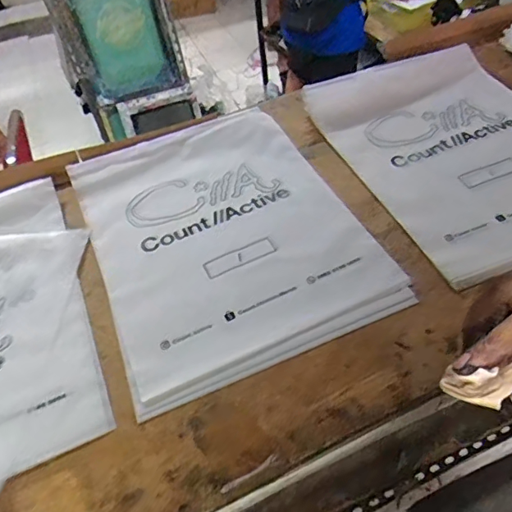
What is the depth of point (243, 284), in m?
0.522
